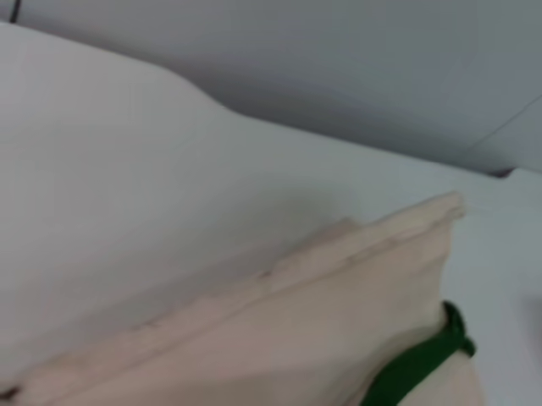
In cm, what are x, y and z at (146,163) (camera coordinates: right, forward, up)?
(-6.9, 29.9, 2.4)

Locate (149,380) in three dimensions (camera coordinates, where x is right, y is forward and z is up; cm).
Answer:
(-5.0, 22.5, -7.6)

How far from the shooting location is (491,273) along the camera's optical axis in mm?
423

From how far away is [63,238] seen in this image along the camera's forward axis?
24.9 centimetres

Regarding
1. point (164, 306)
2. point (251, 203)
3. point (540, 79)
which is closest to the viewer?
point (164, 306)

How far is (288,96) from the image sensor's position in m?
0.40

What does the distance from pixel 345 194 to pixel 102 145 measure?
0.18 meters

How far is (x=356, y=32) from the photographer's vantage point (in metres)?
0.35

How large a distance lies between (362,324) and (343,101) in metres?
0.18

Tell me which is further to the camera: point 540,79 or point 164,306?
point 540,79

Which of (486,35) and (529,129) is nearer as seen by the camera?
(486,35)

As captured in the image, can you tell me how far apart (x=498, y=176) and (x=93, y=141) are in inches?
16.76

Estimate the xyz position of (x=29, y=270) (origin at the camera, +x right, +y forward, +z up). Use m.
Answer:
(-0.105, 0.233, -0.029)

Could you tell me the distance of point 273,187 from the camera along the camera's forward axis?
345 mm

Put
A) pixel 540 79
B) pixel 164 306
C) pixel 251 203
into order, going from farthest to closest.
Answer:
pixel 540 79 → pixel 251 203 → pixel 164 306

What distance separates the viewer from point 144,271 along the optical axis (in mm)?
263

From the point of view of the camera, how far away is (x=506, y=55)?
0.39 metres

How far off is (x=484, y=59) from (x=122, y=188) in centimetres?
28.0

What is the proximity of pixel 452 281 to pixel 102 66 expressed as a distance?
0.29 meters

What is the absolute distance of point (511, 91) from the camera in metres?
0.42

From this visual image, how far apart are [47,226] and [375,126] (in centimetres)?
28.8

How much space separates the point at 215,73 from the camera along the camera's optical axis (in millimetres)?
366

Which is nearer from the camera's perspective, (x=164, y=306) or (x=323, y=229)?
(x=164, y=306)
